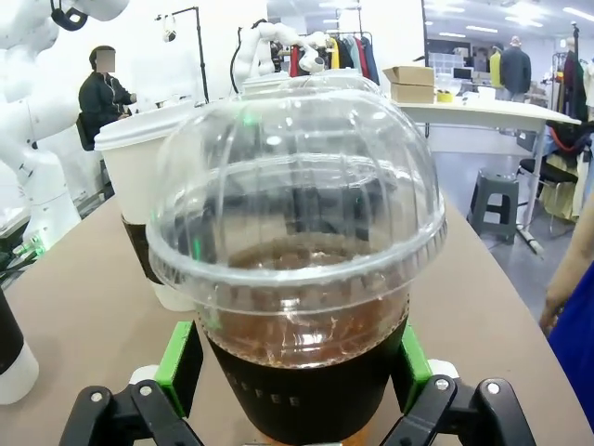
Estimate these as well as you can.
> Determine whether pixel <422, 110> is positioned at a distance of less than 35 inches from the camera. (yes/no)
No.
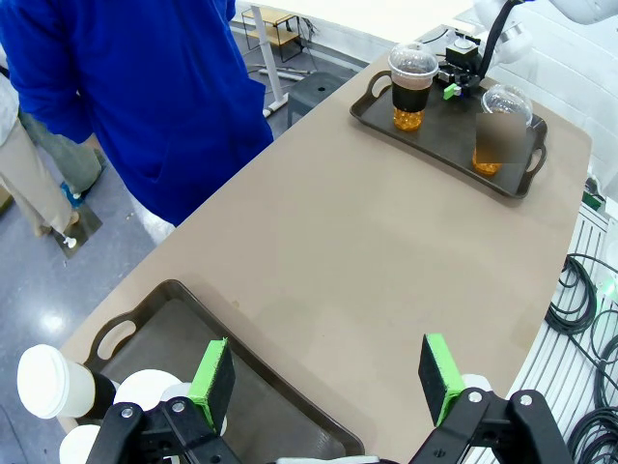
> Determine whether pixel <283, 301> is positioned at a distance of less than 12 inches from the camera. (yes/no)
No.
